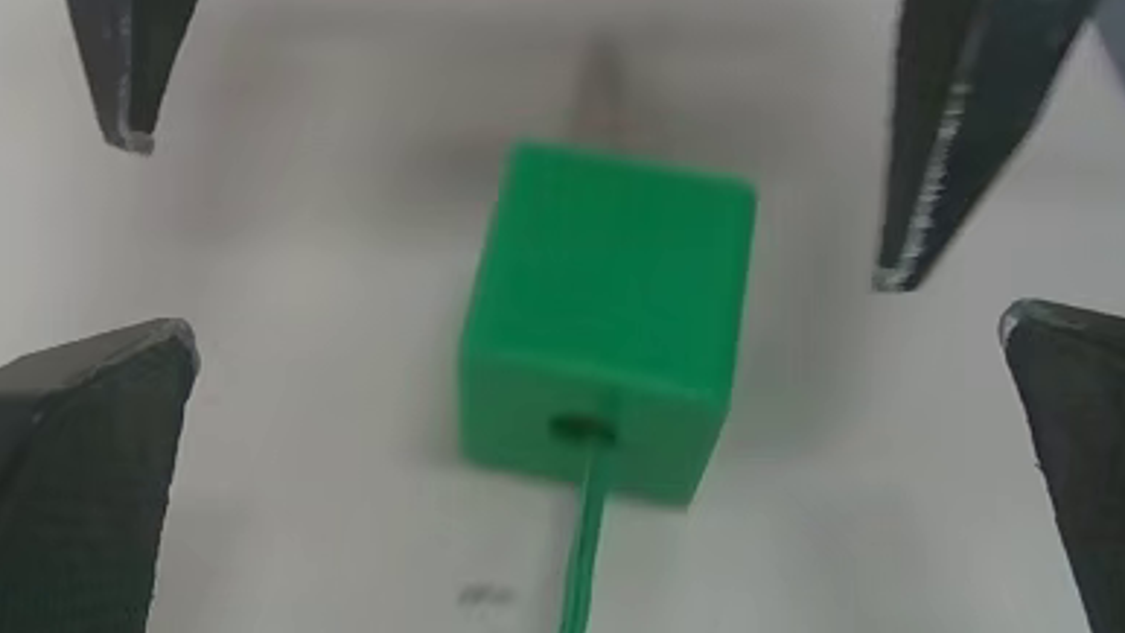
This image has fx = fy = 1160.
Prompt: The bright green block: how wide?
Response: 1.1 in

